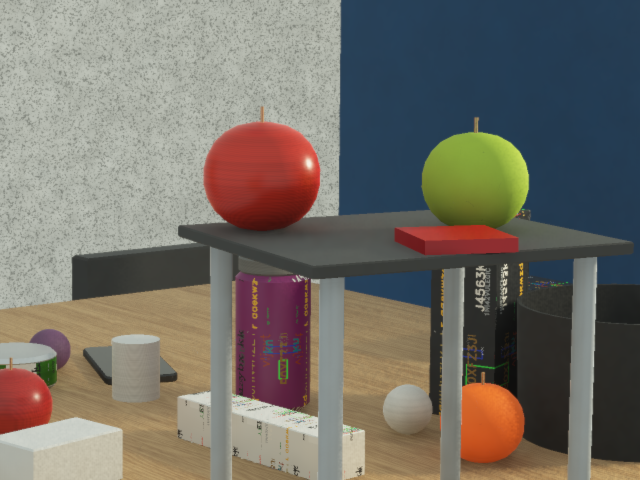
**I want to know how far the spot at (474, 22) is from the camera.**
It's 215 centimetres away.

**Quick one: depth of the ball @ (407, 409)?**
Looks like 147 centimetres.

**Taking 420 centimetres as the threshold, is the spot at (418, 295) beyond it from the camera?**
no

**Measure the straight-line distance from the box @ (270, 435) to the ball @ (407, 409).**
Close to 15 centimetres.

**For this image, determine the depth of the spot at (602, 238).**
Around 111 centimetres.

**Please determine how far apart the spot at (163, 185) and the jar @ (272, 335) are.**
Somewhere around 353 centimetres.

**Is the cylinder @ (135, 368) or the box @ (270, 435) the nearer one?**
The box sits closer.

